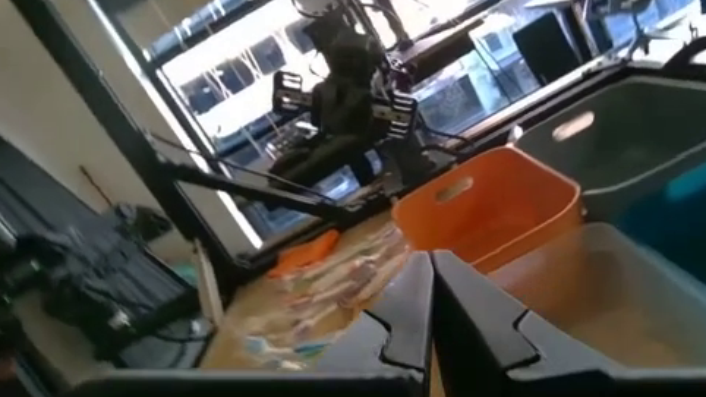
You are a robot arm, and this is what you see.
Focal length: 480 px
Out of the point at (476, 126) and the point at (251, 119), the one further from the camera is the point at (251, 119).
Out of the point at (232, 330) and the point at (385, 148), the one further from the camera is the point at (385, 148).
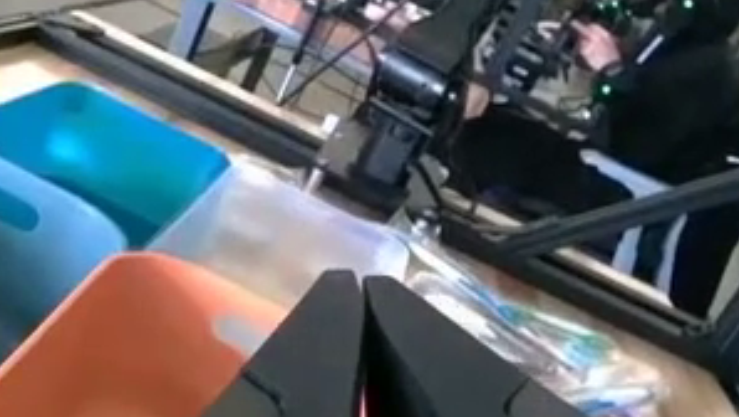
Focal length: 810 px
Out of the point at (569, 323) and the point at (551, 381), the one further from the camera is the point at (569, 323).
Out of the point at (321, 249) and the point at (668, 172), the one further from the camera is the point at (668, 172).
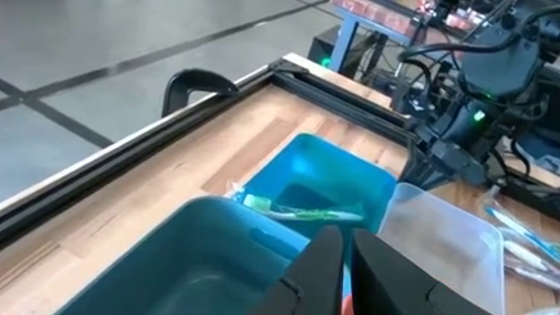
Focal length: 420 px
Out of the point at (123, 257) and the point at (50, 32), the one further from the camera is the point at (50, 32).
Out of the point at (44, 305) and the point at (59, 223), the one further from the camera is the point at (59, 223).
